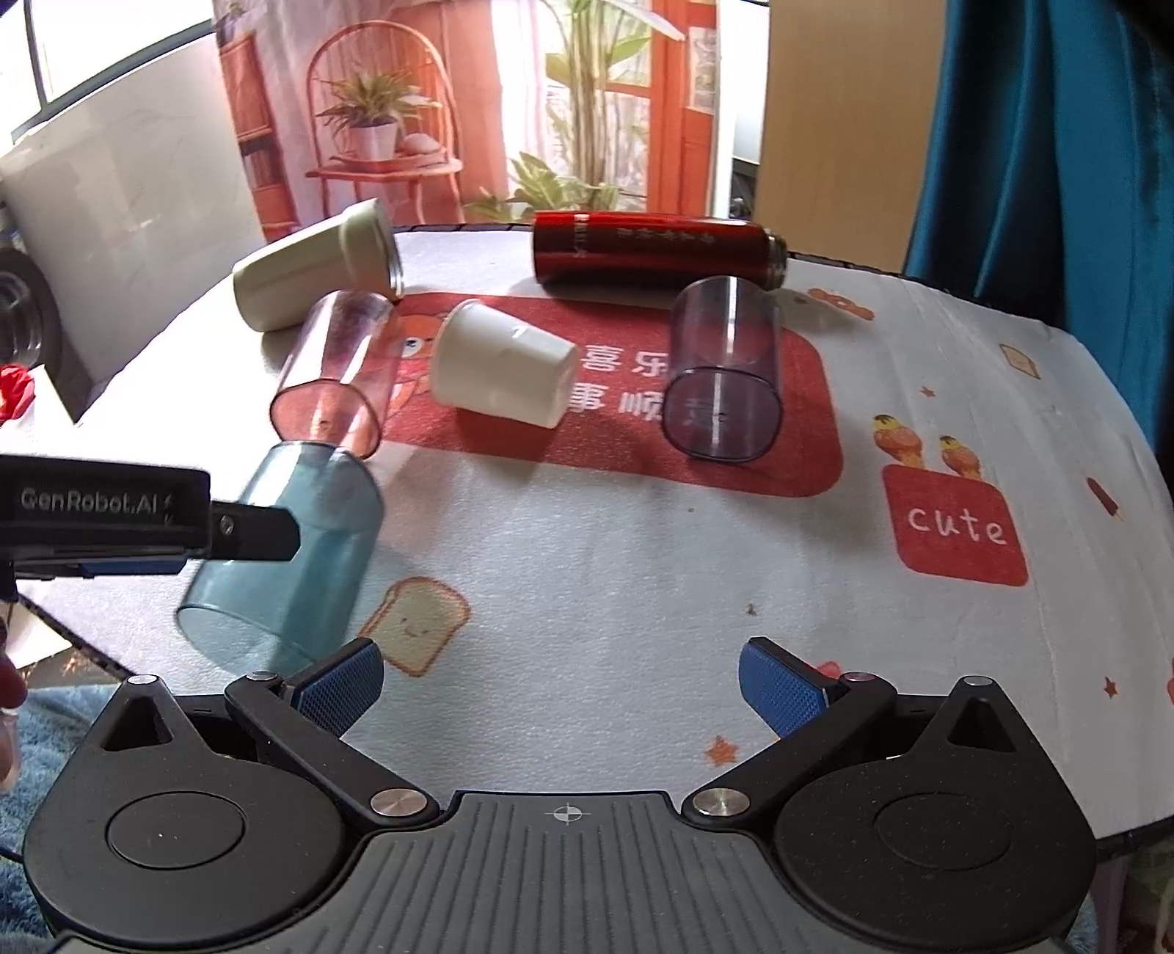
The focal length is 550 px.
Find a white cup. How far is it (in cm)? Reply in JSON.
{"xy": [499, 365], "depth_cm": 27.4}
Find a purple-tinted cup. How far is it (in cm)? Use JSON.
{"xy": [723, 395], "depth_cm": 25.3}
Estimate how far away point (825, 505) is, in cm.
26.2
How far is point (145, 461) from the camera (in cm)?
31.5
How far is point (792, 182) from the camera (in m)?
0.65
